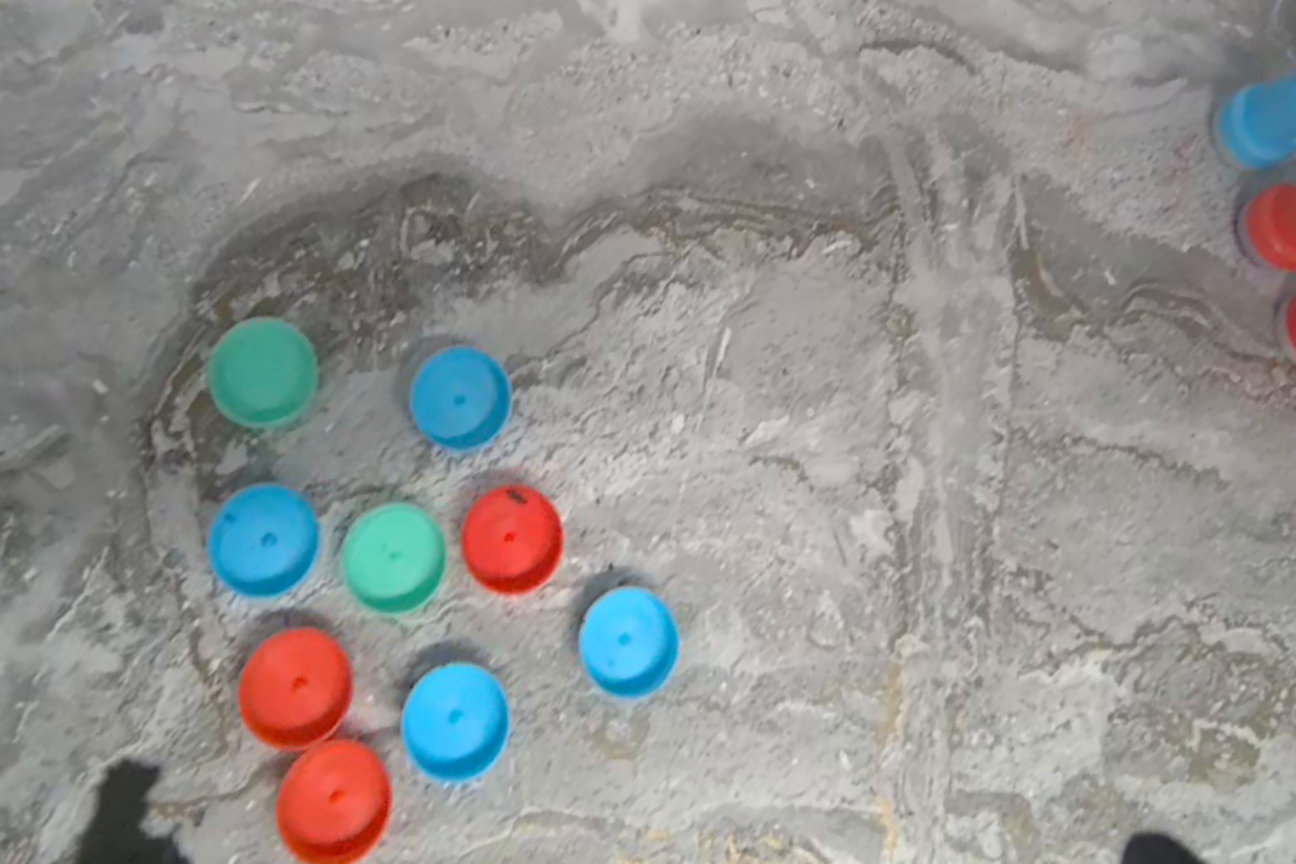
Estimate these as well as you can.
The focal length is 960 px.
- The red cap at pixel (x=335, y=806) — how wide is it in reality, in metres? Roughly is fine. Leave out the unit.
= 0.03
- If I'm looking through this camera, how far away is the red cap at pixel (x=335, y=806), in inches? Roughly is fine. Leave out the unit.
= 9
